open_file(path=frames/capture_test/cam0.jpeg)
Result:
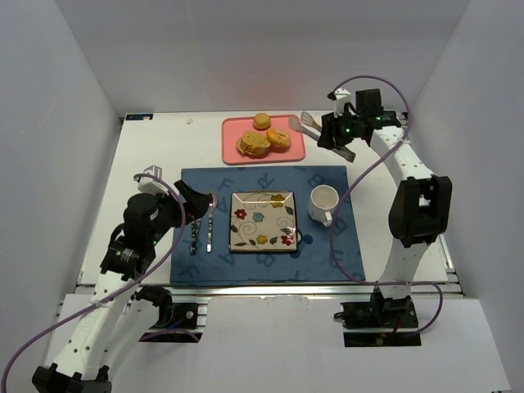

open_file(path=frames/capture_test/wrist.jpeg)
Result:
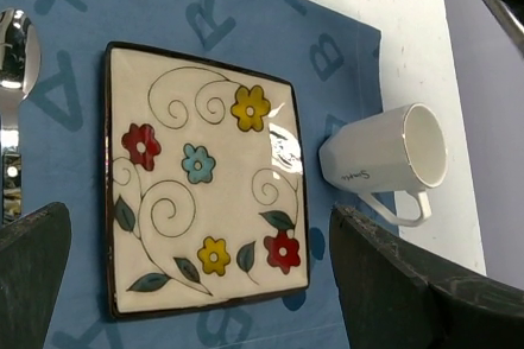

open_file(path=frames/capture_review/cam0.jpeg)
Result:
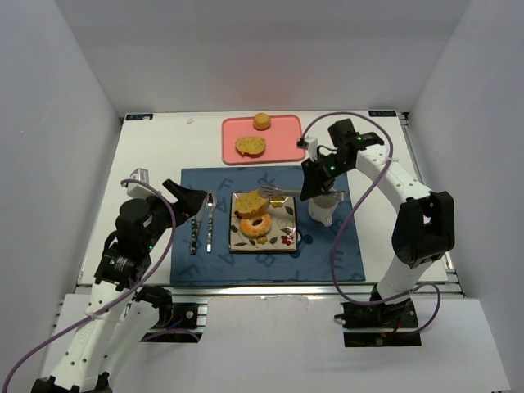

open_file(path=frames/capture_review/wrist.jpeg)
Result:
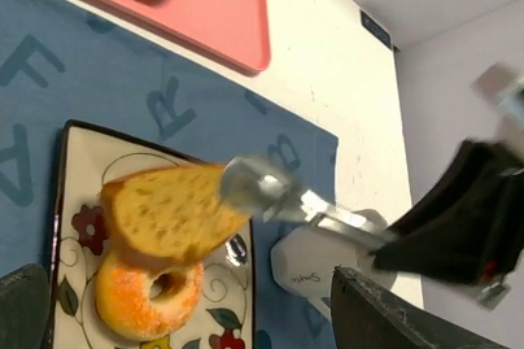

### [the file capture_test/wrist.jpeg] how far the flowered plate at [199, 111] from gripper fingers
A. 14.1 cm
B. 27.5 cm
B

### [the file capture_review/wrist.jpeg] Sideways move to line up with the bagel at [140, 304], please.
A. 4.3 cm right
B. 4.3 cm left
B

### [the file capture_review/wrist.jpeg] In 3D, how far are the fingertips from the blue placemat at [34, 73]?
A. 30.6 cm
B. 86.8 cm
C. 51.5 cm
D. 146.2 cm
A

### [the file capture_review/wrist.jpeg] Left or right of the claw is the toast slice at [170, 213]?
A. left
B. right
A

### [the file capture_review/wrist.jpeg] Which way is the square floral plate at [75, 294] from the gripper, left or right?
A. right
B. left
B

